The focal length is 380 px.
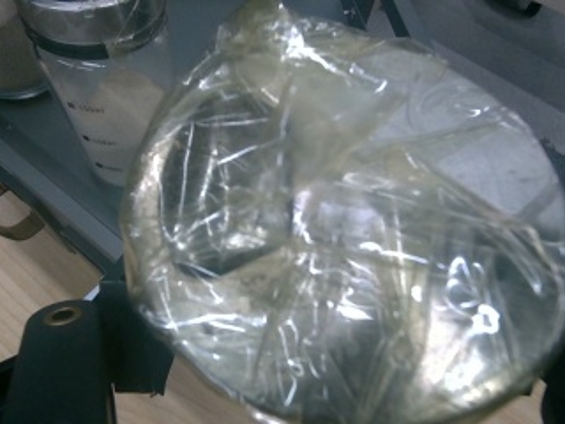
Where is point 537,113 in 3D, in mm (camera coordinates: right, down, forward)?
(914, -351, 1390)

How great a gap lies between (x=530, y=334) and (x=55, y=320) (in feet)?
0.274

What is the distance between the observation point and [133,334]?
0.241 feet

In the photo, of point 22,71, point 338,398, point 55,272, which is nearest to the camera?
point 338,398

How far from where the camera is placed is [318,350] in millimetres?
64

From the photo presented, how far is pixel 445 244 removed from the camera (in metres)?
0.075

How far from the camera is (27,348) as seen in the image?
0.060 metres

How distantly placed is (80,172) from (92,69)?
0.086m

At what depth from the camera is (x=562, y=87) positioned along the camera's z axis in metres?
1.481

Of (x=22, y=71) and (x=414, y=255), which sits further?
(x=22, y=71)

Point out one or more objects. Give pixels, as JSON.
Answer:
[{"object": "film-wrapped jar", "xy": [350, 230]}]

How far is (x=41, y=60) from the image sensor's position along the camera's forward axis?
0.147 meters

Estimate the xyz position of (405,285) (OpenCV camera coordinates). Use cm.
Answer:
(2.2, 1.3, 7.0)

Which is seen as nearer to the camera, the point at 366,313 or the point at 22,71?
the point at 366,313

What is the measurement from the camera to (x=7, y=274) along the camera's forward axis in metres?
0.290

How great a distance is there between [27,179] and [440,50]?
1.662 m

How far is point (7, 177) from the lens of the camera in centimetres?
20.7
